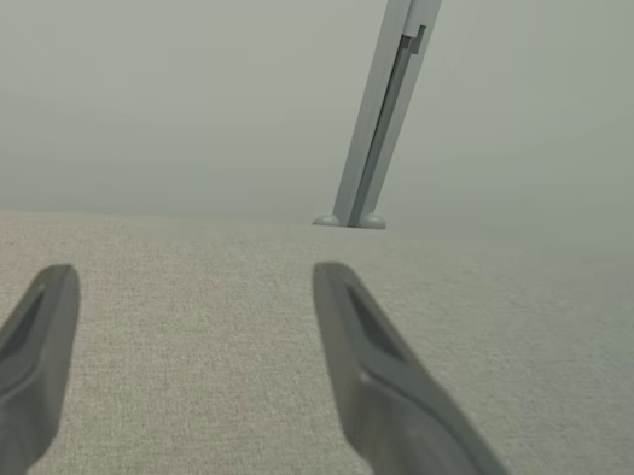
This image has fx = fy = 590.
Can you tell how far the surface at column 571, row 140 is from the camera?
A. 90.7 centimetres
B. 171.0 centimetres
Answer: A. 90.7 centimetres
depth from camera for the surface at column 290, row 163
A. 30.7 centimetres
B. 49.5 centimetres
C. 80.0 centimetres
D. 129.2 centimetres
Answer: C. 80.0 centimetres
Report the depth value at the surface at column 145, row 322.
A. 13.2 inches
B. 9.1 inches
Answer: A. 13.2 inches
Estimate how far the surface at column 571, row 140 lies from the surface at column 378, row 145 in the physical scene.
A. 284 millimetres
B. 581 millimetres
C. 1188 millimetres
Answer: A. 284 millimetres
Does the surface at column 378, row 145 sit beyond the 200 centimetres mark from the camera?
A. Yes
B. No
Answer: B. No
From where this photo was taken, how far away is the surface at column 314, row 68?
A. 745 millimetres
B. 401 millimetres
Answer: A. 745 millimetres
